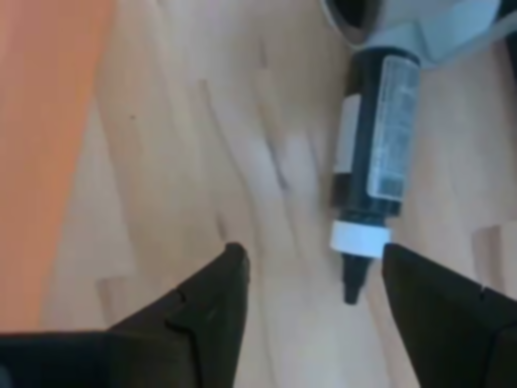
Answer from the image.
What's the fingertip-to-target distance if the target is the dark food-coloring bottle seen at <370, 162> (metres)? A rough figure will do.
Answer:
My estimate: 0.06 m.
